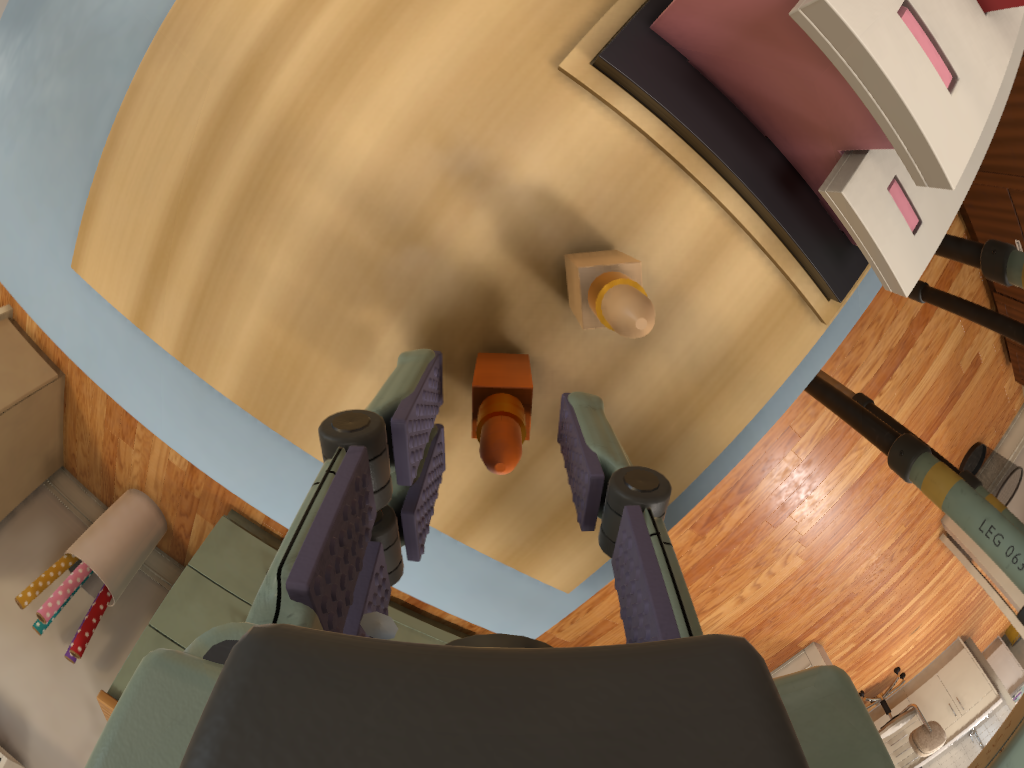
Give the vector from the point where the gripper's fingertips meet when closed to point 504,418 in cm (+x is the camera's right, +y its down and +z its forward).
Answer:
(0.1, -0.7, 0.2)

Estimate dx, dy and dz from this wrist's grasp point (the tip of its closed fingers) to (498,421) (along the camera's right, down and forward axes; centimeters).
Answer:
(-0.1, -0.6, 0.0)

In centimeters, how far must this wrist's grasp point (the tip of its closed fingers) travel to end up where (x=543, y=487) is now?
8.0

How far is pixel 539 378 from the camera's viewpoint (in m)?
0.18

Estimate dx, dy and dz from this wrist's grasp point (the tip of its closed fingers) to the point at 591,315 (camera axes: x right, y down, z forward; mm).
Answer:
(28, -39, 5)

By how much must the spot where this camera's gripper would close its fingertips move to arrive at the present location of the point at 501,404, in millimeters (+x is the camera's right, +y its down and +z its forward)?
(0, -11, 7)

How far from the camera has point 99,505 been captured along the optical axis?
1314mm

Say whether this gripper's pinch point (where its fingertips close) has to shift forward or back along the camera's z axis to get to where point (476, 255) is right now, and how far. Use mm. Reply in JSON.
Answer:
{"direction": "forward", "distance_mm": 30}

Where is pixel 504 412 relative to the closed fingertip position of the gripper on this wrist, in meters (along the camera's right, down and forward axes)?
(0.001, -0.009, 0.003)

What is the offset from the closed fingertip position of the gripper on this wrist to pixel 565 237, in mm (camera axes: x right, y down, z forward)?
(23, -72, 27)

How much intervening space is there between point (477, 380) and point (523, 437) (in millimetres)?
26

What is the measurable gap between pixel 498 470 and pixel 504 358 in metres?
0.06

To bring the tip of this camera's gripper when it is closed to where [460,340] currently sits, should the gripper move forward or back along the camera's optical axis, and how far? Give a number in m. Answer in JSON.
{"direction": "forward", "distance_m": 0.043}

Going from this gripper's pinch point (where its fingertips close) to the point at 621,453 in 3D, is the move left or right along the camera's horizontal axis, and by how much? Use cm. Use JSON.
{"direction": "right", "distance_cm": 3.1}

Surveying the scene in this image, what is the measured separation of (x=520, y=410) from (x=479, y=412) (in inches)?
0.53

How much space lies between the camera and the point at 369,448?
88 millimetres

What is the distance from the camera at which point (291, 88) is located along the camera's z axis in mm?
132

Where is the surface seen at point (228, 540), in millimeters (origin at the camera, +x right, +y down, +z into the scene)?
(-882, 487, 1136)

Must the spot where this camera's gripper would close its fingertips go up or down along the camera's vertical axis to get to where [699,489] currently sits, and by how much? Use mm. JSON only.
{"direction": "down", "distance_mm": 39}

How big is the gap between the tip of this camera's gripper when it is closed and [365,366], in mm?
78
